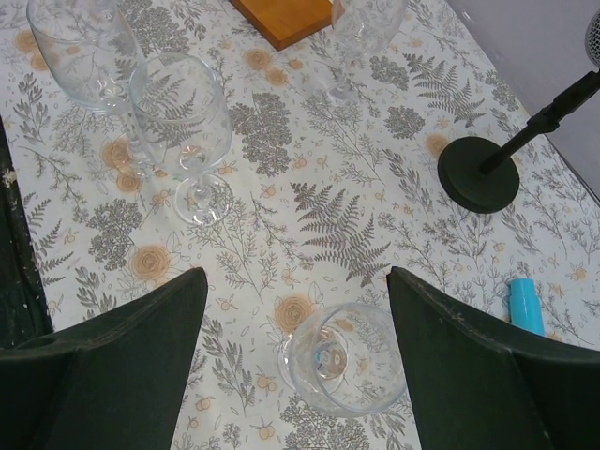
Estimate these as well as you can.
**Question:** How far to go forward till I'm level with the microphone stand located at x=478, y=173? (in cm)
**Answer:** 29.6 cm

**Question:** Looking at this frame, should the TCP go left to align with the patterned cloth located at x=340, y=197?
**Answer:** nope

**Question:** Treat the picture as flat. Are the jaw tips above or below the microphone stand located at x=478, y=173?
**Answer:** below

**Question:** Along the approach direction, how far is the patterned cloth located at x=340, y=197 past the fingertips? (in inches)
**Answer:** 10.0 in

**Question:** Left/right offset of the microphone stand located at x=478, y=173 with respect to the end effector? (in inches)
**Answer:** right by 9.5 in

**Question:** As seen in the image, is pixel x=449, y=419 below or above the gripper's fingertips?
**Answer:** below

